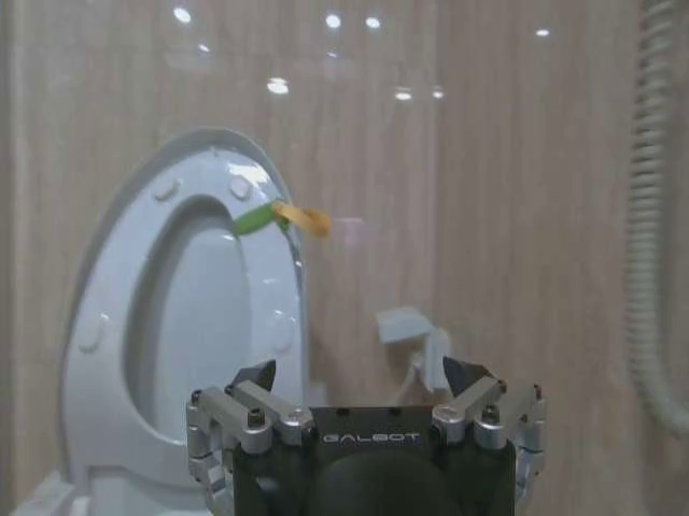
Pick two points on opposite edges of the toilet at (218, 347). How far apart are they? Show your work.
True size ~ 38.6 cm
Opposite edges: (72, 308), (306, 371)
Size in the image = sqrt((306 - 72)**2 + (371 - 308)**2) = 242 px
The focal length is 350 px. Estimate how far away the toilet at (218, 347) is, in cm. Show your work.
Distance = focal length * true size / size in the image = 350 * 38.6 / 242 = 55.8 cm
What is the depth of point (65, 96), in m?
0.86
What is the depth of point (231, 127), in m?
0.89
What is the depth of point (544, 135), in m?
0.43
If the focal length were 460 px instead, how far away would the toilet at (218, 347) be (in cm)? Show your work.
Distance = focal length * true size / size in the image = 460 * 38.6 / 242 = 73.4 cm
